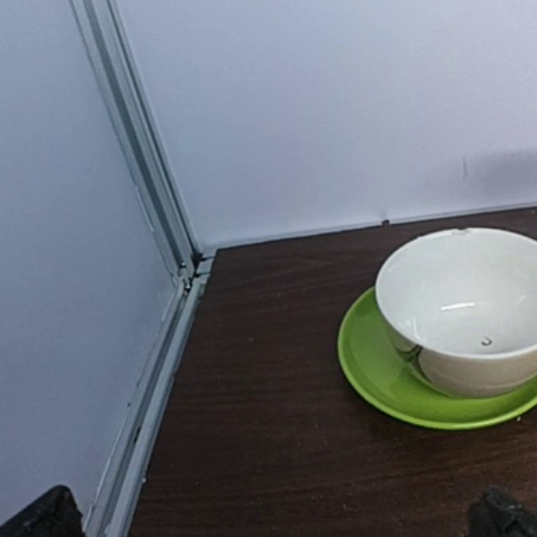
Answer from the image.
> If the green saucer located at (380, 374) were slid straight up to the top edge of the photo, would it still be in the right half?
Yes.
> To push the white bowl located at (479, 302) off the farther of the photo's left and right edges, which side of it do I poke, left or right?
Right.
